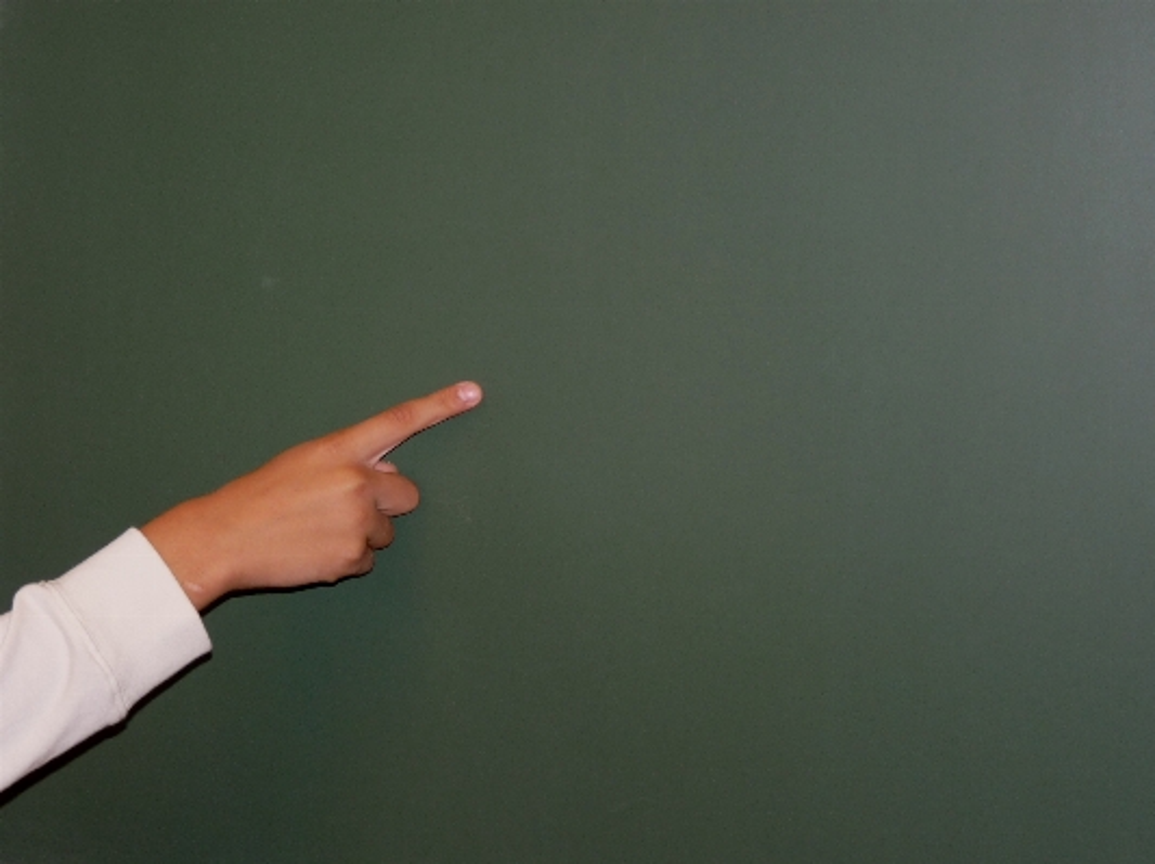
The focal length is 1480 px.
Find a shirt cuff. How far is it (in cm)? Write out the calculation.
Pixel: (133, 616)
Endpoints: (100, 551), (165, 678)
Size in the image = sqrt((165 - 100)^2 + (678 - 551)^2) = 143 px
Actual size: about 7.1 cm
Distance from the camera = focal length * actual size / size in the image = 1480 * 7.1 / 143 = 73.5 cm
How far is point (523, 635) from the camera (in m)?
0.83
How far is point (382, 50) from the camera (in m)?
0.83
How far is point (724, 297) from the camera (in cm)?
77.8
